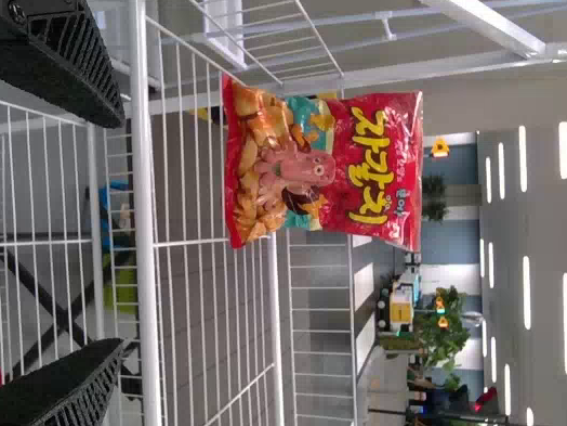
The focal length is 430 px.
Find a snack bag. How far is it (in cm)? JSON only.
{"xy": [328, 165], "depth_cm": 41.8}
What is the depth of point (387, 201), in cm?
44.4
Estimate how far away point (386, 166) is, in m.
0.44
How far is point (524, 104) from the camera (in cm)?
163.6
